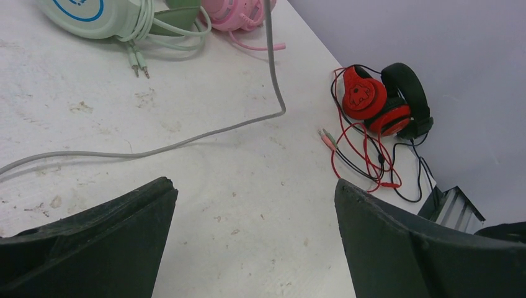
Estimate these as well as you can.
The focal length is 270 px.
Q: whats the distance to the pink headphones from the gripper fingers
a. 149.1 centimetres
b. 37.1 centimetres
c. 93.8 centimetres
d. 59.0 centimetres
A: b.
